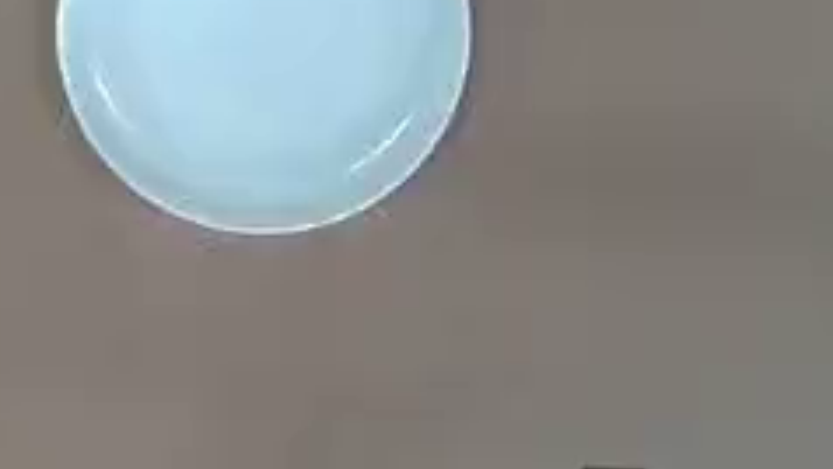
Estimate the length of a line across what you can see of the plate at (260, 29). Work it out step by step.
Real size ≈ 18.8 cm
Opposite edges: (57, 29), (474, 29)
Apparent size = 474 − 57 = 417 px
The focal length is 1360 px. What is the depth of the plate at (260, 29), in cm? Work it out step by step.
Distance from the camera = focal length × real size / apparent size = 1360 × 18.8 / 417 = 61.3 cm
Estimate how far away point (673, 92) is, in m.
0.64
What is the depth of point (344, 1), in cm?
61.7
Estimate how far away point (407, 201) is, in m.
0.65
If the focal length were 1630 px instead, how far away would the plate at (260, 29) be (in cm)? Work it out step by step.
Distance from the camera = focal length × real size / apparent size = 1630 × 18.8 / 417 = 73.5 cm
